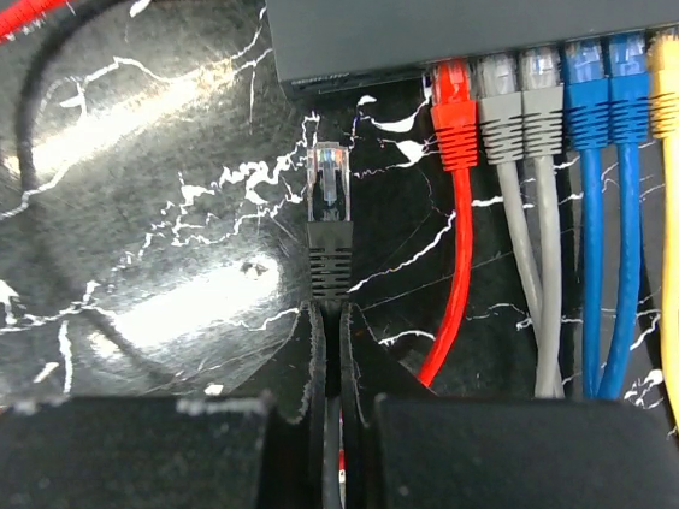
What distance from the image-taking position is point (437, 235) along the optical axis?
17.6 cm

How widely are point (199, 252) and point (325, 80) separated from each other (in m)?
0.077

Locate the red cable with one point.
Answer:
(454, 117)

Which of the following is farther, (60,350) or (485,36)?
(60,350)

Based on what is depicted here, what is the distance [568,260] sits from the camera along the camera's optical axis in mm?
178

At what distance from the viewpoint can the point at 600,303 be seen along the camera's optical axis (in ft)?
0.558

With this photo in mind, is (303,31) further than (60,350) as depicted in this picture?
No

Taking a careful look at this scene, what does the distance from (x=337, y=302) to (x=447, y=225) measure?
0.062 meters

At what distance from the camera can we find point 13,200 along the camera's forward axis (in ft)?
0.563

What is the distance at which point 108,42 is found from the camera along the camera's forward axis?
165 millimetres

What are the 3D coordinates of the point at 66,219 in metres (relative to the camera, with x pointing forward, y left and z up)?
(0.173, 0.101, 0.013)

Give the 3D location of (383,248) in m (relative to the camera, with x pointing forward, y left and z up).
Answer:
(0.176, -0.016, 0.002)

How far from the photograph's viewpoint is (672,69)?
15.5cm

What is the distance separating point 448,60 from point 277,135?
0.064m

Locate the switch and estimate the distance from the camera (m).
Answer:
(479, 9), 0.144 m

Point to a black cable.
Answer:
[331, 380]

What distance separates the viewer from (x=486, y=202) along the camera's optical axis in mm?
175

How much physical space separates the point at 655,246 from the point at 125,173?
0.658ft

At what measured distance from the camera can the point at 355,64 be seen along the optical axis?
14.5 centimetres

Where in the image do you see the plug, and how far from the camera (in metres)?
(329, 189), 0.127 metres

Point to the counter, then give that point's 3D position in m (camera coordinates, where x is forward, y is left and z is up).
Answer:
(167, 261), at (0.176, 0.064, -0.003)
